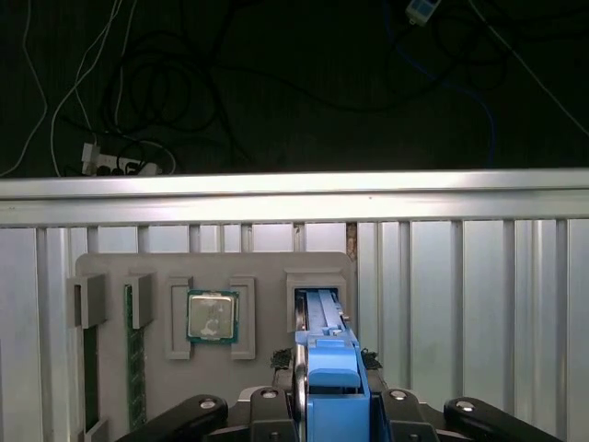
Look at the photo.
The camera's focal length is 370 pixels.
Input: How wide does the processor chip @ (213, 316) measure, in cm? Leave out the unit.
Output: 3.5
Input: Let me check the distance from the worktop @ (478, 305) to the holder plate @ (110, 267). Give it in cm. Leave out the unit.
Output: 27.6
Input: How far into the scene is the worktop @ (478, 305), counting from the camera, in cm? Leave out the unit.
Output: 27.3
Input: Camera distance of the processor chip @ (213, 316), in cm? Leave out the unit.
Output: 25.5
